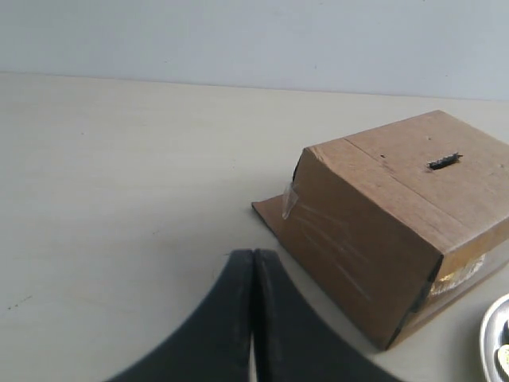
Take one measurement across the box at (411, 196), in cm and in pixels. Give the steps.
Actual size: about 21.9 cm
Opposite edges: (317, 282), (482, 132)
Size in pixels = sqrt((482 - 317)^2 + (282 - 132)^2) = 223 px
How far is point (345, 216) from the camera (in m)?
0.299
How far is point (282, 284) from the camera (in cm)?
9.3
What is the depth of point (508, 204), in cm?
29.1
